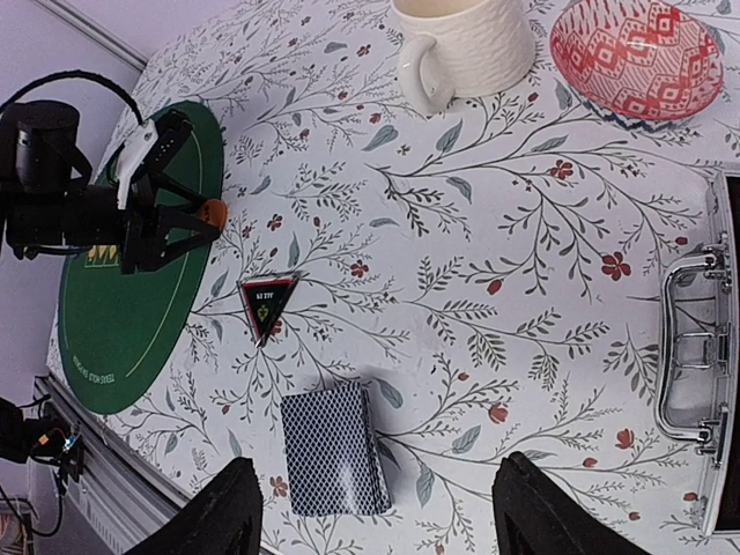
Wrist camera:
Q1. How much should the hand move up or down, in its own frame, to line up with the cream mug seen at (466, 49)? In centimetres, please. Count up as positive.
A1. +12.7

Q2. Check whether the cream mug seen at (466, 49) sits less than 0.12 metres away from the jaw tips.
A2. no

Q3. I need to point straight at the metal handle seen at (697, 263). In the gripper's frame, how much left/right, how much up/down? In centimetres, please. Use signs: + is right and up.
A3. [+17.9, +2.2]

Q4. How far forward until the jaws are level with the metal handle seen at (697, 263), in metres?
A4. 0.090

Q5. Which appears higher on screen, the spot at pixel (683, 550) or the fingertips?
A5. the fingertips

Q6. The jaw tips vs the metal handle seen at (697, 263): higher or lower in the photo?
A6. lower

